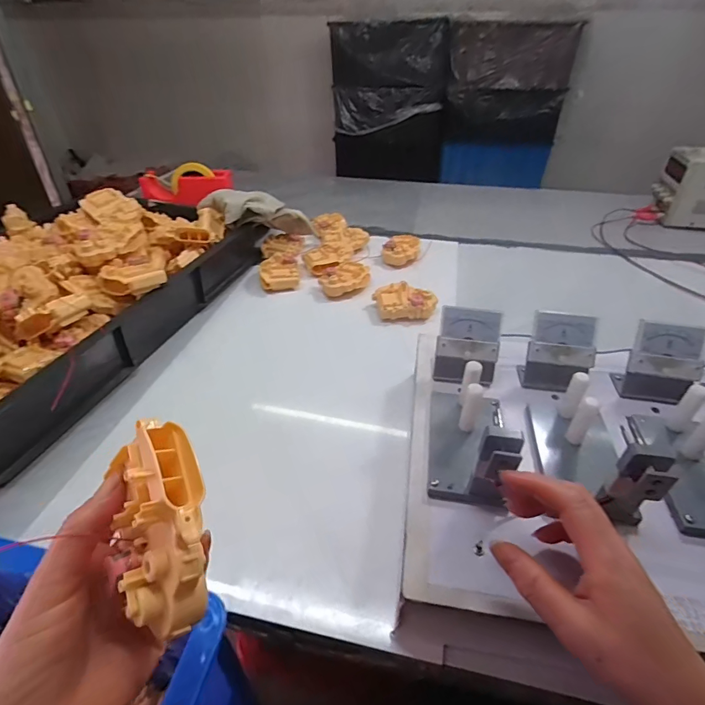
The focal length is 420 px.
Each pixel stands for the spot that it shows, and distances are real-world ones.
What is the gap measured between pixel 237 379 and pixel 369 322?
229 mm

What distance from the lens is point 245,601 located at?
0.387 meters

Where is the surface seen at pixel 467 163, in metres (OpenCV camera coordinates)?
(0.585, -0.962, 2.120)

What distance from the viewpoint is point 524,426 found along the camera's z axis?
415mm

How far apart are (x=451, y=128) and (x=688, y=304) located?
1.592 metres

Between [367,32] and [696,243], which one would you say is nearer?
[696,243]

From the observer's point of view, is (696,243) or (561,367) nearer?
(561,367)

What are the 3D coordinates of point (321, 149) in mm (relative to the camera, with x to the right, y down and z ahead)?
(-182, -1204, 2472)

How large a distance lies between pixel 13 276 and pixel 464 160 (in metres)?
2.079

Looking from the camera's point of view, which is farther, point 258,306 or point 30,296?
point 258,306

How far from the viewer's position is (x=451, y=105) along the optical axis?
6.376 feet

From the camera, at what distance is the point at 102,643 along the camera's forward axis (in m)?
0.216

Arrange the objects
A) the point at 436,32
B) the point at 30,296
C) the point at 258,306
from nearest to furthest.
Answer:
1. the point at 30,296
2. the point at 258,306
3. the point at 436,32

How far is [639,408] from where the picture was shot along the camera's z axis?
43.9cm

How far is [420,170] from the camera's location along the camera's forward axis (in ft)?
7.155

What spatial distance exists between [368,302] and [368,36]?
5.450 ft

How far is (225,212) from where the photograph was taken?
73.5cm

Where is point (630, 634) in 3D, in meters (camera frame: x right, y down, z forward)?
(0.152, 0.154, 0.227)

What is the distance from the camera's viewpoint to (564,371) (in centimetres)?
44.1

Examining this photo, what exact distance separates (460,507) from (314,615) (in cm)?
16.4

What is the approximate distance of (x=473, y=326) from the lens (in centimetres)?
45.0

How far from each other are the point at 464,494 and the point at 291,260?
0.566 metres

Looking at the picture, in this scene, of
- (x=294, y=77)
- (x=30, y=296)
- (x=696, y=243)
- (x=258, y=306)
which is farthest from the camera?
(x=294, y=77)
